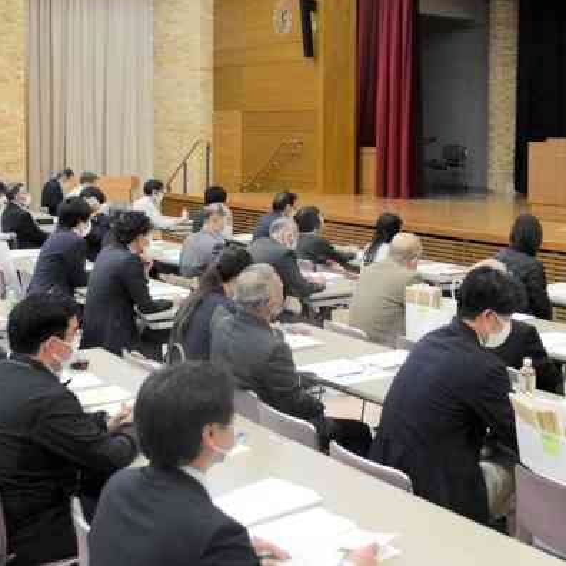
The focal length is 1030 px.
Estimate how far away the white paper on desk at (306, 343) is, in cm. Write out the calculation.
Edges: (285, 339), (322, 342)
True size ≈ 17.8 cm
Apparent size = sqrt((322 - 285)^2 + (342 - 339)^2) = 37 px
Distance = focal length * true size / apparent size = 1030 * 17.8 / 37 = 495.5 cm
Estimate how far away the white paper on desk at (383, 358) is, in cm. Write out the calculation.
Edges: (359, 358), (408, 354)
True size ≈ 21.8 cm
Apparent size = sqrt((408 - 359)^2 + (358 - 354)^2) = 49 px
Distance = focal length * true size / apparent size = 1030 * 21.8 / 49 = 458.2 cm
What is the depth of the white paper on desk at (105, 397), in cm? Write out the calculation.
Edges: (81, 403), (135, 393)
True size ≈ 20.2 cm
Apparent size = sqrt((135 - 81)^2 + (403 - 393)^2) = 55 px
Distance = focal length * true size / apparent size = 1030 * 20.2 / 55 = 378.3 cm
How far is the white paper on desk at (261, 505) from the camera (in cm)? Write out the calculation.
Edges: (214, 500), (321, 498)
True size ≈ 28.5 cm
Apparent size = sqrt((321 - 214)^2 + (500 - 498)^2) = 107 px
Distance = focal length * true size / apparent size = 1030 * 28.5 / 107 = 274.3 cm
